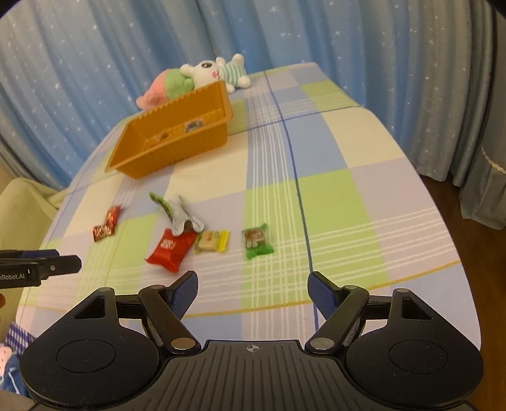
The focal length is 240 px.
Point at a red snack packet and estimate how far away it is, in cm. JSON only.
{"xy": [171, 250], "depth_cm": 27.2}
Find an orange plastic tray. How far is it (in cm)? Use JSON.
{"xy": [199, 134], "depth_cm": 38.8}
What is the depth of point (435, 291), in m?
0.173
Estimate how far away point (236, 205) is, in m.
0.323
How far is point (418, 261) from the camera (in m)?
0.199
